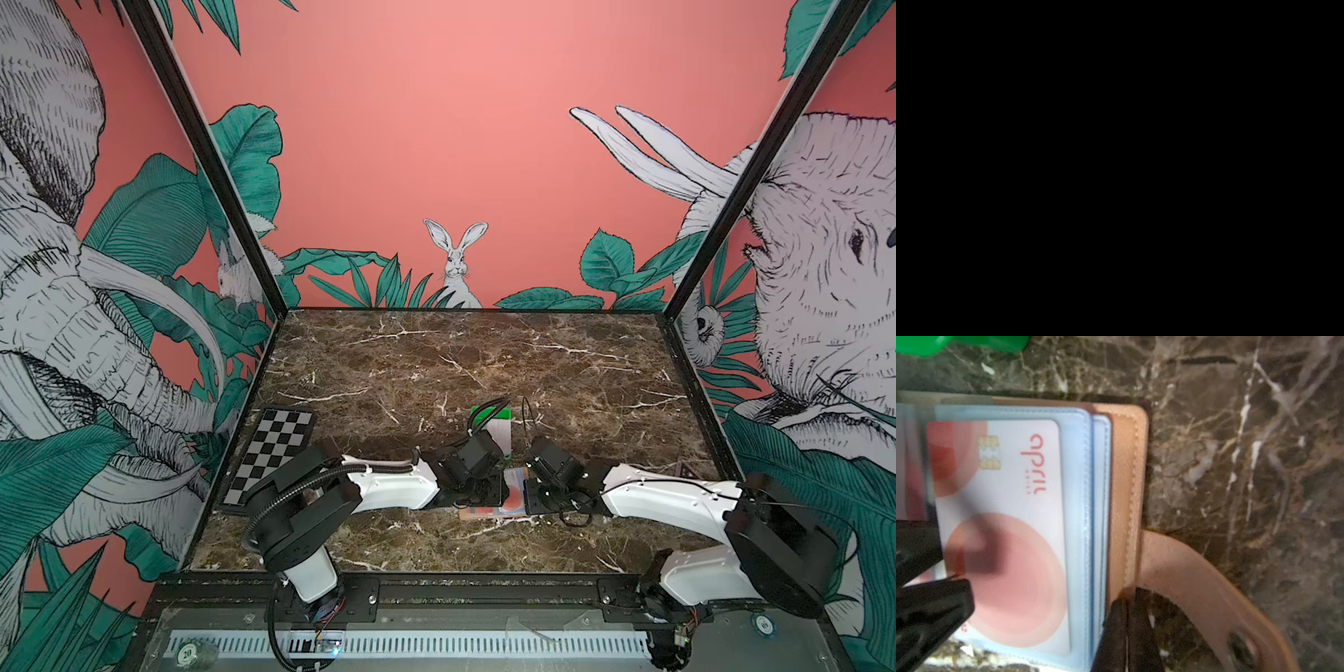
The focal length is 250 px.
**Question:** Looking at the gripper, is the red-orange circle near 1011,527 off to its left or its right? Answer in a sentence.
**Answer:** In the photo, the red-orange circle near 1011,527 is found to the left of the gripper.

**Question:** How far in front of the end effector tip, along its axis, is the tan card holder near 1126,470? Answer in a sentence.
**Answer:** Only counting the approach direction, the tan card holder near 1126,470 is forward of the fingertip plane by 1.1 cm.

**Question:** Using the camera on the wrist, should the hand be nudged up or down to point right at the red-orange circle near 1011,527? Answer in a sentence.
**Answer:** For pointing at the red-orange circle near 1011,527, the required shift in the wrist image is up.

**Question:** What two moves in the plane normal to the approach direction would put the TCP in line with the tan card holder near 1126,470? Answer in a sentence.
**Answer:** To center the tan card holder near 1126,470 on the tool axis, the gripper moves 0.0 cm right and 5.0 cm up.

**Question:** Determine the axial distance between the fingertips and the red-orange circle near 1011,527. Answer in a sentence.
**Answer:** The axial distance from the jaws to the red-orange circle near 1011,527 is 0.7 cm.

